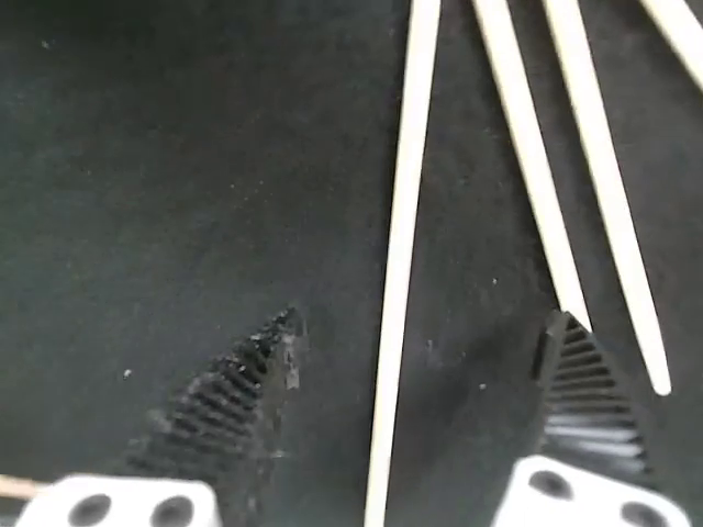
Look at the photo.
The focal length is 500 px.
Taking depth into account, the fuzzy black cloth at (x=166, y=165) and the point at (x=696, y=29) are 12.4 centimeters apart.
The range from the camera to the fuzzy black cloth at (x=166, y=165) is 11.3 centimeters.
The point at (x=696, y=29) appears at a camera distance of 11.2 centimeters.
The point at (x=186, y=59) lies at roughly 10.7 centimeters from the camera.
Along the camera's viewing axis, the point at (x=516, y=189) is 12.2 centimeters out.
From the lens, the point at (x=121, y=352) is about 12.6 centimeters away.
